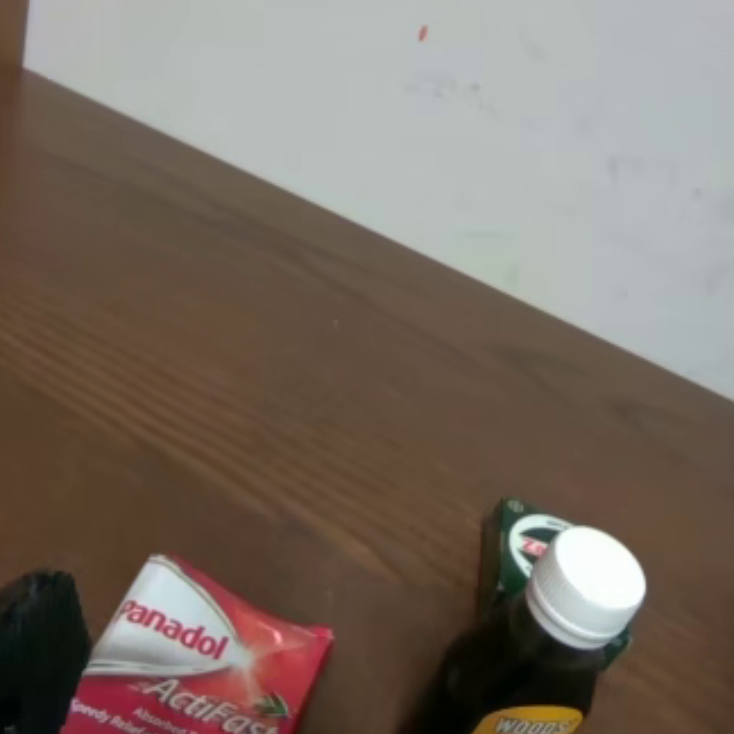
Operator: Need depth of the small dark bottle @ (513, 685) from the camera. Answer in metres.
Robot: 0.216 m
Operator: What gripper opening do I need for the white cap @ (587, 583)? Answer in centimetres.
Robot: 2.9 cm
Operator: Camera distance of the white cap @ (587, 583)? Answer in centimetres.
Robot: 20.4 cm
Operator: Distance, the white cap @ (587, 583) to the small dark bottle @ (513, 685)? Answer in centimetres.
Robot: 4.1 cm
